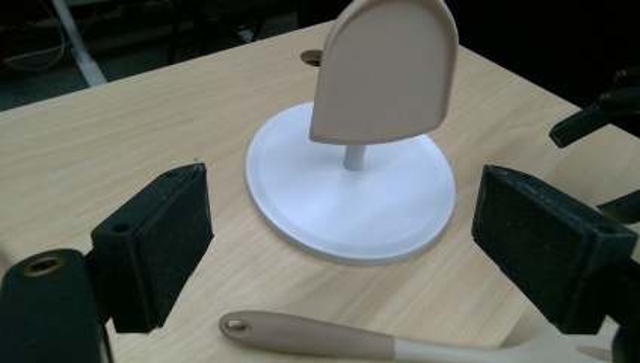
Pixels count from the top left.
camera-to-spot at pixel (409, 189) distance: 0.319 m
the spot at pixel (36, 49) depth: 1.481 m
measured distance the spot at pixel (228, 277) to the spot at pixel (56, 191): 0.177 m
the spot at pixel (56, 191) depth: 0.286 m
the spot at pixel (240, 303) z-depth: 0.242 m
